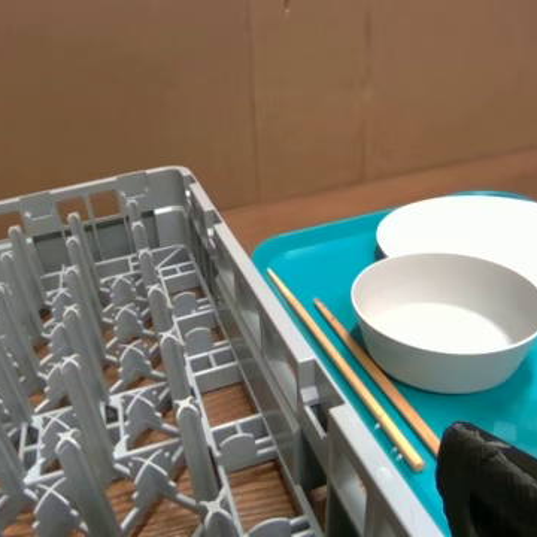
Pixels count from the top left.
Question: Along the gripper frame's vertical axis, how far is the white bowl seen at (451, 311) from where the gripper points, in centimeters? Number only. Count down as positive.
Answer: 11.6

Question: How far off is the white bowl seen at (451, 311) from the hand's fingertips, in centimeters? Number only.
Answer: 32.7

